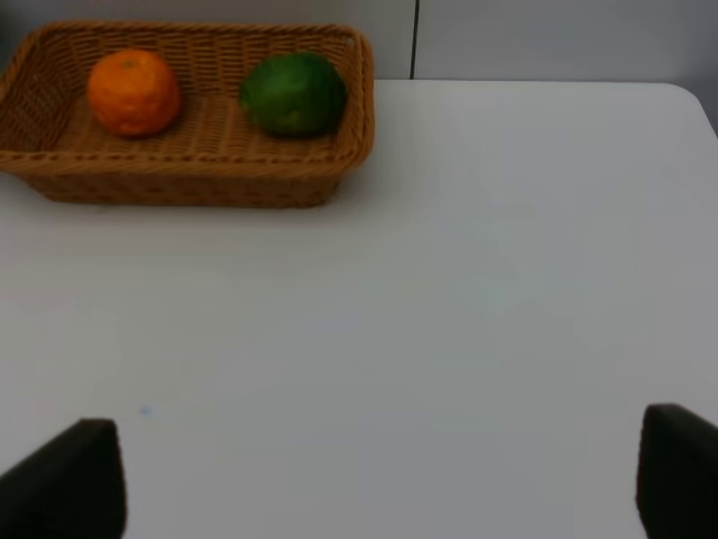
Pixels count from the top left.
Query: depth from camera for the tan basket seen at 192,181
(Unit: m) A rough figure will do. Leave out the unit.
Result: 0.50
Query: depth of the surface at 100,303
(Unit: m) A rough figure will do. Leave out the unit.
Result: 0.47
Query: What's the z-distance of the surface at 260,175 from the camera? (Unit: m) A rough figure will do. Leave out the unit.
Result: 0.48
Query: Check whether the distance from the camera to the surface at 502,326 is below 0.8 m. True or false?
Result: True
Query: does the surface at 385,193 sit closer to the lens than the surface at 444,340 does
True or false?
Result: False
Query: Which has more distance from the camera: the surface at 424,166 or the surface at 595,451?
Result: surface at 424,166
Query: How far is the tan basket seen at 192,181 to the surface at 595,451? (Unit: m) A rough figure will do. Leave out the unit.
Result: 0.33
